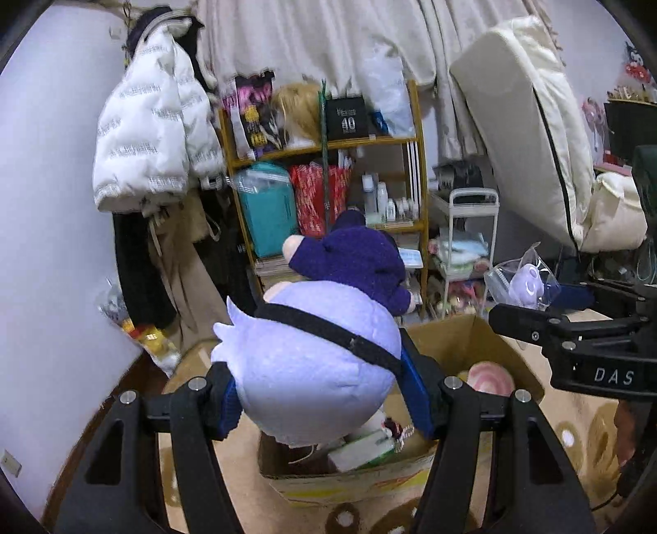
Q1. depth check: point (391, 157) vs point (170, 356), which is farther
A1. Point (391, 157)

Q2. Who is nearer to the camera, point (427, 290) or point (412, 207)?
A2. Point (412, 207)

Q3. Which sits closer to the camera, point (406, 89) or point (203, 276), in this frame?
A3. Point (406, 89)

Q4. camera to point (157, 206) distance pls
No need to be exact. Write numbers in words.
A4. Sixty-nine centimetres

